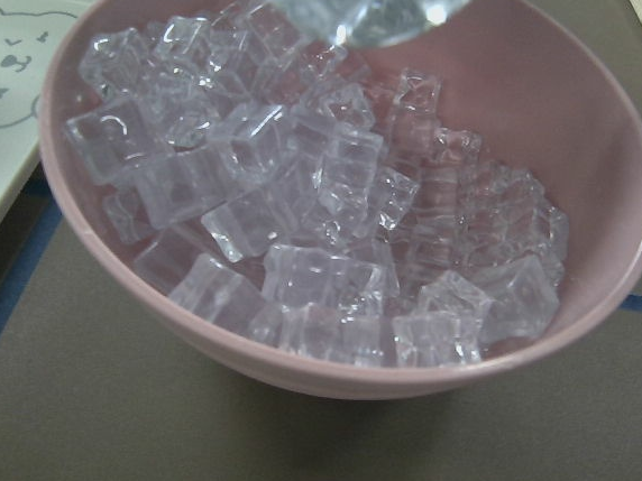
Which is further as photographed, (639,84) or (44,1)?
(639,84)

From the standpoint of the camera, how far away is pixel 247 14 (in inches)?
8.47

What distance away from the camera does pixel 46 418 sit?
0.646ft

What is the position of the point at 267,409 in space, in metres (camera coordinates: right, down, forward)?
(-0.021, 0.067, 0.208)

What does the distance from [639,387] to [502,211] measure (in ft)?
0.353

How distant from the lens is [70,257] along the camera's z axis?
23.6 cm

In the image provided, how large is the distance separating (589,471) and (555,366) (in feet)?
0.147

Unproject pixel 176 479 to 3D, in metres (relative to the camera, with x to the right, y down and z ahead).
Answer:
(-0.052, 0.087, 0.190)

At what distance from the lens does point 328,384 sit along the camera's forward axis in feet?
0.414

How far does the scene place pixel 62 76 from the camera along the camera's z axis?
0.155m

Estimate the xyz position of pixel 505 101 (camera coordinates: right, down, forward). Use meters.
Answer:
(0.083, -0.063, 0.233)

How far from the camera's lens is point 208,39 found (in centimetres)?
20.3

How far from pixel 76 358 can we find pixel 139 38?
0.126 meters

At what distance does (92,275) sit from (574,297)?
19.5cm

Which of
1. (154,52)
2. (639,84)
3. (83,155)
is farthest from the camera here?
(639,84)

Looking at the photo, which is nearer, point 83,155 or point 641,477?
point 83,155

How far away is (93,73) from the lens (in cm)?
16.9

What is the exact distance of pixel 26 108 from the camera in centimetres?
28.0

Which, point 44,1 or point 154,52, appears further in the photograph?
point 44,1

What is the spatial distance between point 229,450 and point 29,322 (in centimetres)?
9.8

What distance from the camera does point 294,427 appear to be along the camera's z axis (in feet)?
0.672

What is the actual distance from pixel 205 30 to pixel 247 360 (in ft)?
0.452

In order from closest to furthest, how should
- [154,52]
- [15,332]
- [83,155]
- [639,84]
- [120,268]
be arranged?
[120,268] < [83,155] < [154,52] < [15,332] < [639,84]
